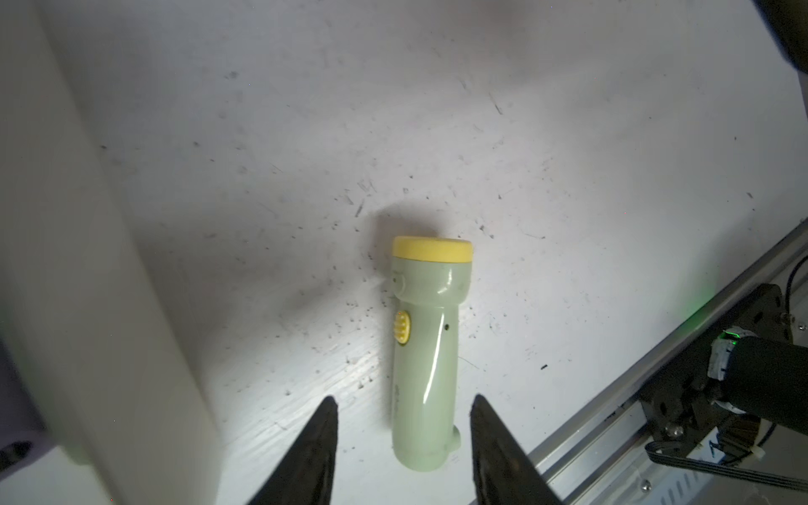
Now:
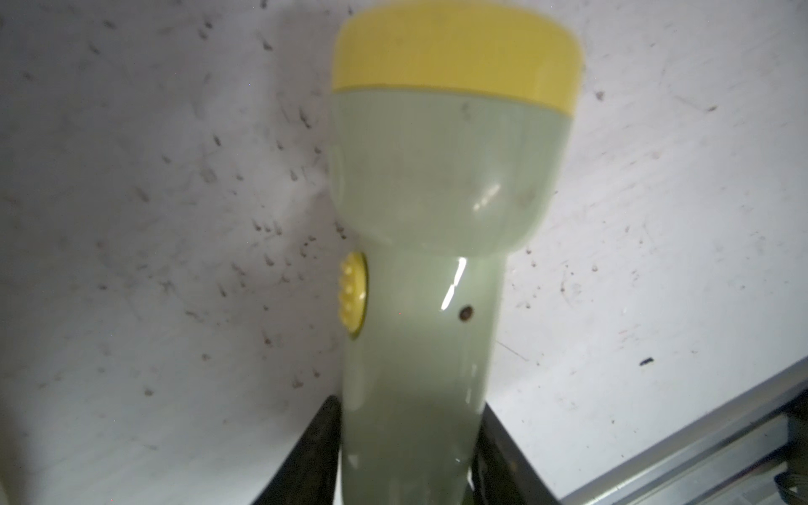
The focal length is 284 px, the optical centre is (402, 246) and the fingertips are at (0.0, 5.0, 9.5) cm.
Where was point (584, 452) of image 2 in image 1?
[521, 430]
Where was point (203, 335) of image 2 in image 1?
[318, 359]
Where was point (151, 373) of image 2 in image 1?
[290, 382]
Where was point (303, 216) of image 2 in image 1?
[367, 297]
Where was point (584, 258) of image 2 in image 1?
[498, 310]
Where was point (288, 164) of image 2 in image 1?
[362, 275]
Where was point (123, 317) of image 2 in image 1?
[283, 351]
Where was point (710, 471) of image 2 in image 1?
[604, 443]
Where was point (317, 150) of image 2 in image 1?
[375, 268]
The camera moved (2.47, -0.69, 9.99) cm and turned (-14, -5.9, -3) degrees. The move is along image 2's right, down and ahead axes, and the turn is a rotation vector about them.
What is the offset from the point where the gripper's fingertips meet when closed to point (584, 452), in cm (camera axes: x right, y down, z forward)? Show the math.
Match in image 1: (521, 430)
Lens distortion: small
With the camera's turn undone = (521, 430) rotated by (14, 5.9, 3) degrees = (533, 355)
Parallax in y = 355 - 452 = -97 px
Pixels from centre = 355 - 246 = 109 px
Depth = (focal length · move down - pixels from centre · move ahead) / parallax = (284 · (-0.69) - 109 · 9.99) / (-97) = (-195.96 - 1088.91) / (-97) = -1284.87 / (-97) = 13.2 cm
Right of the camera ≈ 8.4 cm
Down from the camera ≈ 9.0 cm
From the fingertips = (right, down, depth) - fingertips = (8.4, 9.0, 13.2) - (0.0, 5.0, 9.5) = (8.4, 4.0, 3.7) cm
Would closing now pinch that exact spot? no
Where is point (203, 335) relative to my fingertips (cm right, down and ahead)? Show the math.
Match in image 1: (318, 359)
Lens distortion: small
With the camera's turn undone = (318, 359) rotated by (14, 5.9, 3) degrees = (350, 279)
Parallax in x = 350 - 203 = 147 px
Pixels from centre = 350 - 402 = -52 px
Depth = (focal length · move right - pixels from centre · move ahead) / parallax = (284 · 2.47 - (-52) · 9.99) / 147 = (701.48 - (-519.48)) / 147 = 1220.96 / 147 = 8.3 cm
Right of the camera ≈ -5.8 cm
Down from the camera ≈ 2.4 cm
From the fingertips = (right, down, depth) - fingertips = (-5.8, 2.4, 8.3) - (0.0, 5.0, 9.5) = (-5.8, -2.6, -1.2) cm
Would closing now pinch that exact spot? no
